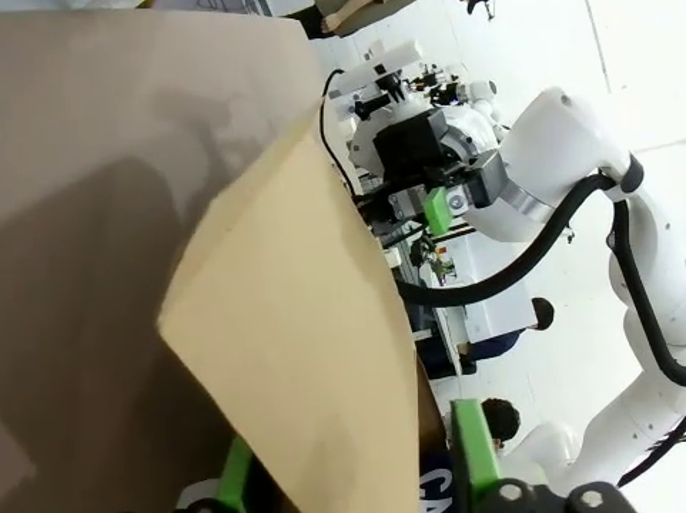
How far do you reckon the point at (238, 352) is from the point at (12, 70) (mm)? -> 144
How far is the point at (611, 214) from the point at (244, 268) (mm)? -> 4177
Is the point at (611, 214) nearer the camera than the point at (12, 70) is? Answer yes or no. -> No
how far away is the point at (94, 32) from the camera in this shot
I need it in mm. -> 219
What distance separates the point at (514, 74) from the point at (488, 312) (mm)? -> 1981
